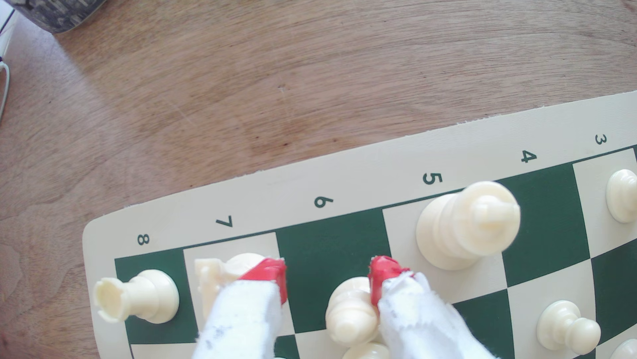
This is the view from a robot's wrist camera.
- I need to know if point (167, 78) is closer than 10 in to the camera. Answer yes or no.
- Yes
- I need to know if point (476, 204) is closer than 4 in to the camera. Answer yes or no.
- Yes
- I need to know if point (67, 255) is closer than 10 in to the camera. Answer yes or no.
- Yes
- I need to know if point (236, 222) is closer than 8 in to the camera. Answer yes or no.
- Yes
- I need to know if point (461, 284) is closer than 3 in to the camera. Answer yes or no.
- No
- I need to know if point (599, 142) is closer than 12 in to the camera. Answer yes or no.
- Yes
